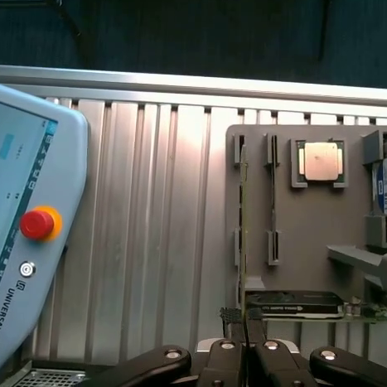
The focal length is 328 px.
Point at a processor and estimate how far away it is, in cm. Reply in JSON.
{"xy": [321, 162], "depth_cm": 36.5}
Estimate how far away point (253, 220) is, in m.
0.373
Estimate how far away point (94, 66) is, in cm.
124.5
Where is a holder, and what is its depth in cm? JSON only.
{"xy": [310, 238], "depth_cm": 37.3}
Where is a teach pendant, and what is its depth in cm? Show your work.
Position in the image: (13, 229)
Edges: (25, 94), (25, 338)
Size in pixels = 338 - 94 = 244 px
True size ≈ 25.8 cm
Distance from the camera = focal length × true size / size in pixels = 328 × 25.8 / 244 = 34.7 cm
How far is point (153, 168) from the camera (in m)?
0.385
